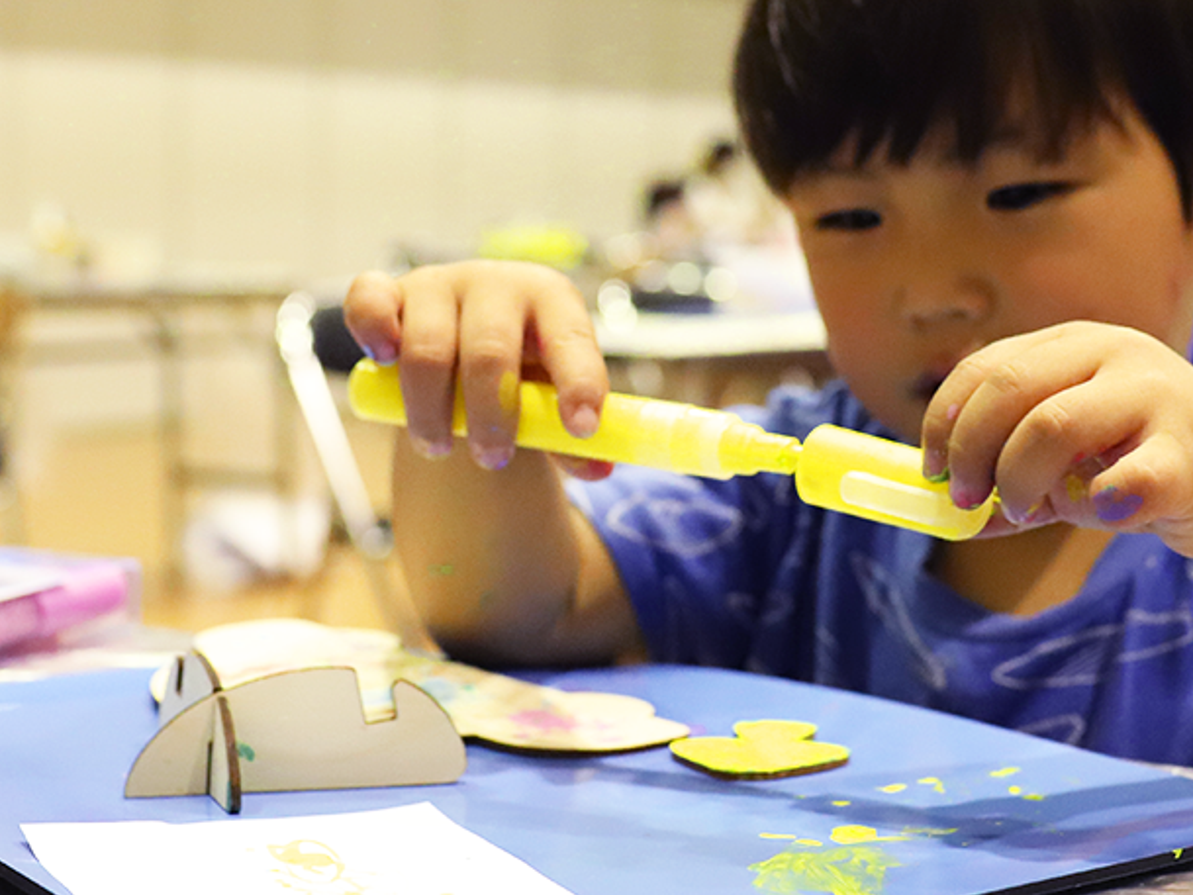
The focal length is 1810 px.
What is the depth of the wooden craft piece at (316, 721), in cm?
58.6
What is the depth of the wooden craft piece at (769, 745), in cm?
62.0
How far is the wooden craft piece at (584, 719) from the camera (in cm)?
66.2
